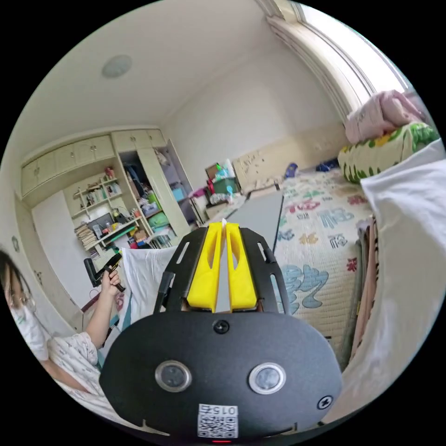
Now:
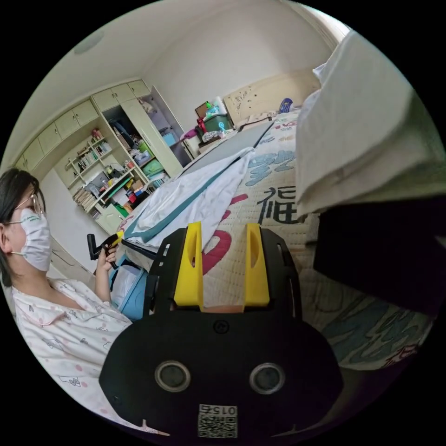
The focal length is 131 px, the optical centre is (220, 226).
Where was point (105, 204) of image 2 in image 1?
[105, 247]
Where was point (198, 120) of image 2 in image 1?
[208, 181]
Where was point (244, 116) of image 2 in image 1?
[251, 181]
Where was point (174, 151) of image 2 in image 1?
[181, 207]
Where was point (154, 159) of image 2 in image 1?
[161, 212]
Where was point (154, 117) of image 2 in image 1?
[167, 170]
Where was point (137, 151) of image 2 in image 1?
[146, 201]
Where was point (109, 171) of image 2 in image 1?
[116, 214]
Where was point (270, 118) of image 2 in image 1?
[277, 186]
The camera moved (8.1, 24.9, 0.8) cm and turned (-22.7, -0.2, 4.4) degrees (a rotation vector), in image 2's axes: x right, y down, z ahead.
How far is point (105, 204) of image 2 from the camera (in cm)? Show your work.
In image 1: (105, 247)
Lens distortion: too large to triangulate
Depth by eye: about 228.0 cm
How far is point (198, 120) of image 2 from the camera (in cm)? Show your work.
In image 1: (208, 181)
Lens distortion: too large to triangulate
Depth by eye: about 234.8 cm
